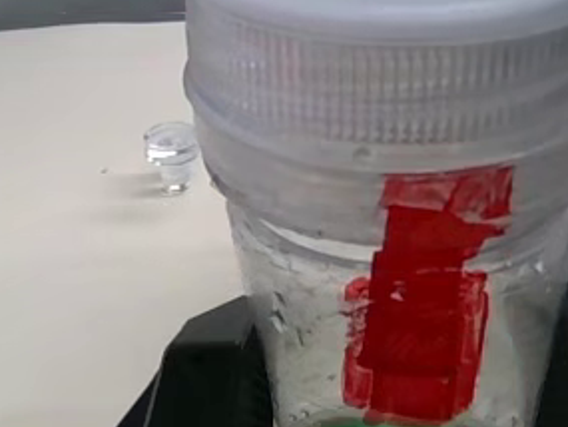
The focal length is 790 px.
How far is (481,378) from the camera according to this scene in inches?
2.84

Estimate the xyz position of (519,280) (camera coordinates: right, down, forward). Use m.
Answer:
(0.020, 0.006, 0.066)

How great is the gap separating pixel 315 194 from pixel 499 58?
17 mm

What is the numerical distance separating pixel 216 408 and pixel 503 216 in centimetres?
3.0

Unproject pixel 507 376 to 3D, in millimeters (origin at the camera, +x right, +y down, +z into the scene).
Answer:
(21, 15, 74)

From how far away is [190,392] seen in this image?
71mm

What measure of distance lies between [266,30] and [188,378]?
33mm

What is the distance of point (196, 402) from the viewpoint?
0.070 meters

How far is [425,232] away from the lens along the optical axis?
60 millimetres

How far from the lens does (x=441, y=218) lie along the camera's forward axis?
6.0 centimetres

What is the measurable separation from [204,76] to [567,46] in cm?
2.7

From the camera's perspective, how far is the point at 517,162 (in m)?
0.058

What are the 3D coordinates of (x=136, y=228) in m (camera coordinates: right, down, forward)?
(-0.072, 0.007, 0.392)

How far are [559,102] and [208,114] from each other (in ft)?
0.089

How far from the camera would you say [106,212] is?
406 mm

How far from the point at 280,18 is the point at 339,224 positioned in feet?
0.054

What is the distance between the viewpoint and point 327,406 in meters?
0.077

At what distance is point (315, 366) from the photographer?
7.5 centimetres
